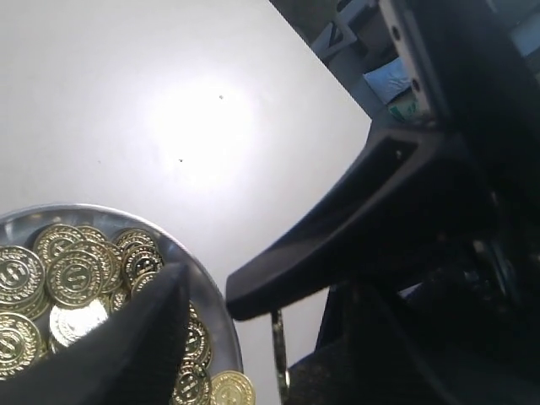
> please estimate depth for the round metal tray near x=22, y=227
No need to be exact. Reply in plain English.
Looks like 25 cm.
